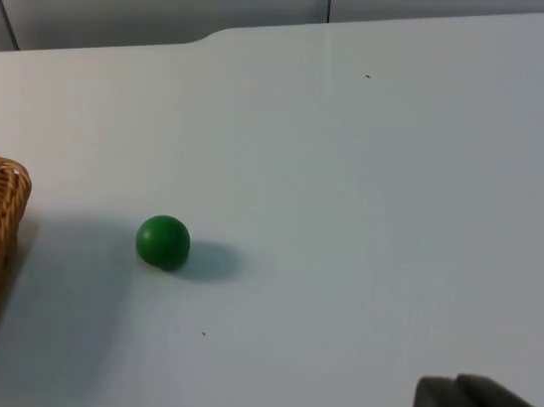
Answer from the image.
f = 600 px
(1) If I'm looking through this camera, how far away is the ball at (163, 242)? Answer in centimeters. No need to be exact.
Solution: 48
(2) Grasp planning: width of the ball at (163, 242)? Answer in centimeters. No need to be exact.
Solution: 4
